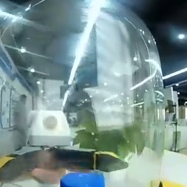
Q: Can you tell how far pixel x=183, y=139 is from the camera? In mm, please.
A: Roughly 3429 mm from the viewpoint.
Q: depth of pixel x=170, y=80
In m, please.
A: 4.531 m.
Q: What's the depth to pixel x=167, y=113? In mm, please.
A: It's 3636 mm away.
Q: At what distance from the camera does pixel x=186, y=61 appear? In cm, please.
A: I'd estimate 332.5 cm.
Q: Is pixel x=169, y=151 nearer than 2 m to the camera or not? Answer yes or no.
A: Yes
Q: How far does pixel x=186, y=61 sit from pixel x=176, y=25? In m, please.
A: It comes to 1.447 m.
